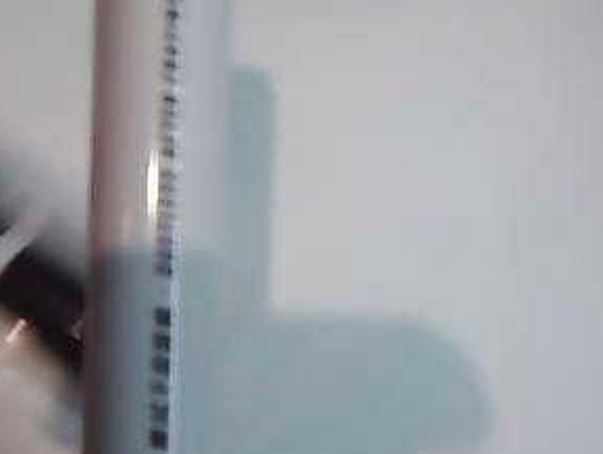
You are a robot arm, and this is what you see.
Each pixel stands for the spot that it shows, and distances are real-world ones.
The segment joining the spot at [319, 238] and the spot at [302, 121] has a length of 1 in.
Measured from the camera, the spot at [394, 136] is 9 in away.
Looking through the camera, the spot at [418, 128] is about 9 in away.
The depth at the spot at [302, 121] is 8 in.
